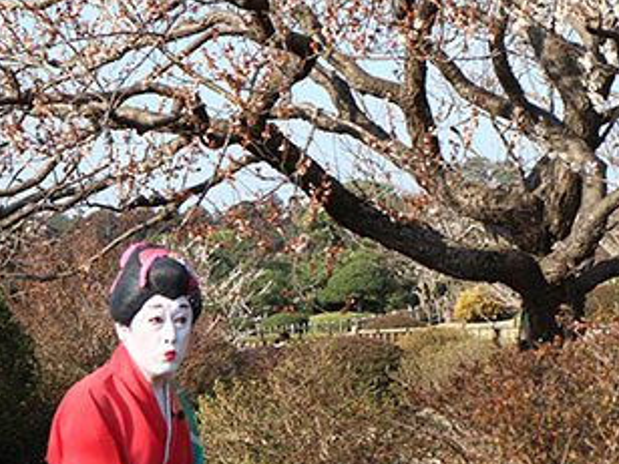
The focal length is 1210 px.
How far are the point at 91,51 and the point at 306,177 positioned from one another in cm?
154

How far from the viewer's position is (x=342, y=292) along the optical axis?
2795 cm

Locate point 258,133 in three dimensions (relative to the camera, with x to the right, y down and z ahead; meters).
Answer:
(-0.26, -0.51, 6.36)

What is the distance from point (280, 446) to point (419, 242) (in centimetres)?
170

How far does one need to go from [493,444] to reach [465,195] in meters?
3.78

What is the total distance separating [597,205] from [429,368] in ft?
18.3

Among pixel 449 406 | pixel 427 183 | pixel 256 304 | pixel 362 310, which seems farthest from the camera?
pixel 362 310

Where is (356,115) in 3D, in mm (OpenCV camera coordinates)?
(314, -770, 8004)

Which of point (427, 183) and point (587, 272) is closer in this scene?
point (427, 183)

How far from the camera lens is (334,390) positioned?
831 cm

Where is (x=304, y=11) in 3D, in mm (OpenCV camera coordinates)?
(-29, -1425, 7849)

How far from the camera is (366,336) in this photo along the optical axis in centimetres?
1371

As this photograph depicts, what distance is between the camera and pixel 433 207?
295 inches

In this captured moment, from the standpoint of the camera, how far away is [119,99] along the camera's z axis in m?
6.06

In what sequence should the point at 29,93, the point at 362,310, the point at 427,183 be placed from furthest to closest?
the point at 362,310
the point at 427,183
the point at 29,93

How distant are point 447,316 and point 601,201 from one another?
50.7 feet

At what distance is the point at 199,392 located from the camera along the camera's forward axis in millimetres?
12714

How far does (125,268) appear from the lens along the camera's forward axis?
3.50 meters

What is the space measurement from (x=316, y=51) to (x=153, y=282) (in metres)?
3.32

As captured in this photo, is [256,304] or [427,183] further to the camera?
[256,304]

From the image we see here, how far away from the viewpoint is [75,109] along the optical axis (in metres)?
6.03

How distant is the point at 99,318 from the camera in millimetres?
12675
